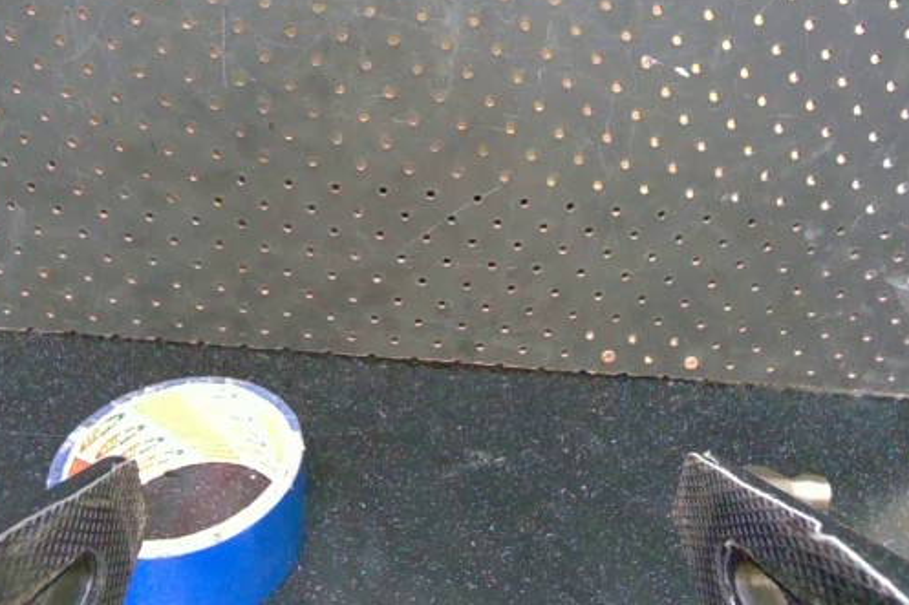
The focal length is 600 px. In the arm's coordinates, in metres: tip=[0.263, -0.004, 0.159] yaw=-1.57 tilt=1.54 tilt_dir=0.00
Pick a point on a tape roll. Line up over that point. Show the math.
Tape roll: pixel (187, 477)
Going straight down, the gripper lands: below the picture
Offset right in the picture ≈ -0.095 m
Offset up in the picture ≈ 0.123 m
Picture right, in the arm's axes = (cos(yaw), sin(yaw)) = (cos(-1.57), sin(-1.57)) = (0.001, -1.000)
Picture up, in the arm's axes = (-sin(yaw), cos(yaw)) = (1.000, 0.001)
Move = offset right · picture right + offset up · picture up = -0.095 · (0.001, -1.000) + 0.123 · (1.000, 0.001) = (0.123, 0.095) m
Goal = tip + move = (0.263, -0.004) + (0.123, 0.095) = (0.386, 0.091) m
Length of the move = √(0.123² + 0.095²) = 0.155 m
Lined up to begin with (within 0.02 m)? 0.155 ≥ 0.02, so no
